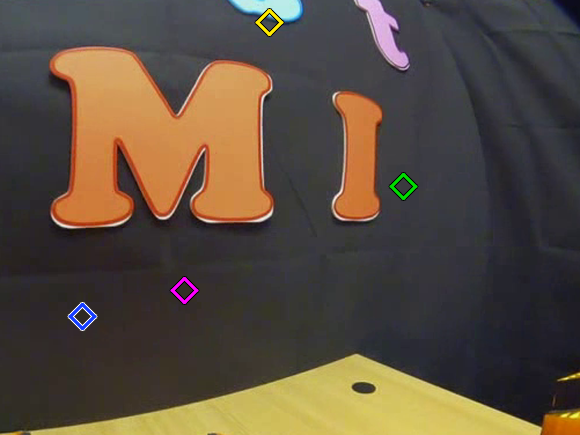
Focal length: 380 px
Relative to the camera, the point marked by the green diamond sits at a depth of thirty-five inches.
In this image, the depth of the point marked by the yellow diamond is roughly twenty-six inches.
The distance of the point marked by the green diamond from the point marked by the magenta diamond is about twenty-four inches.
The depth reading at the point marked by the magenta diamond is twenty-two inches.
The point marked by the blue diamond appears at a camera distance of eighteen inches.
